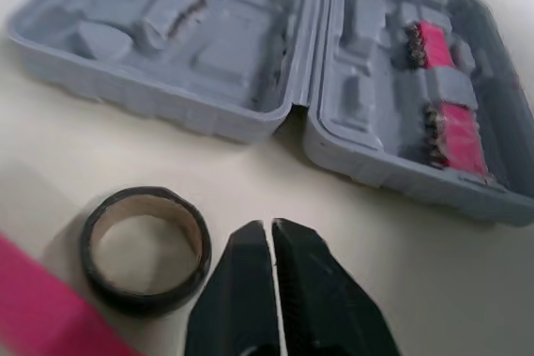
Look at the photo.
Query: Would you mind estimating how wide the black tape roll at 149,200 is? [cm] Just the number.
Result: 4.1
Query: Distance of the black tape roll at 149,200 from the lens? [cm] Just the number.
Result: 13.2
